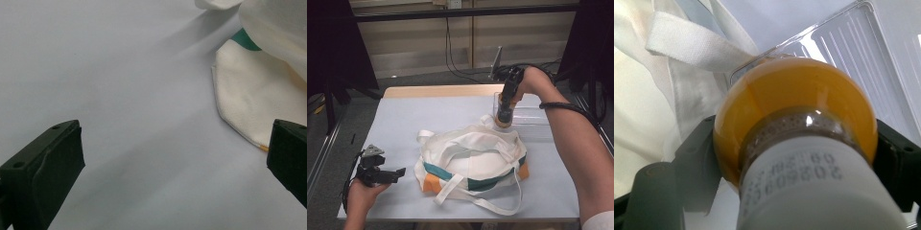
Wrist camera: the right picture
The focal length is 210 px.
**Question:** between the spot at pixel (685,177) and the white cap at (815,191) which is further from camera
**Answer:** The spot at pixel (685,177), by depth.

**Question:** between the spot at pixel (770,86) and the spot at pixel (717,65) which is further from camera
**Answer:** The spot at pixel (717,65), by depth.

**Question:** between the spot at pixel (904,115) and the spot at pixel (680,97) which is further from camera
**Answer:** The spot at pixel (904,115), by depth.

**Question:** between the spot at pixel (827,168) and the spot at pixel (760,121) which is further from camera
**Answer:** The spot at pixel (760,121), by depth.

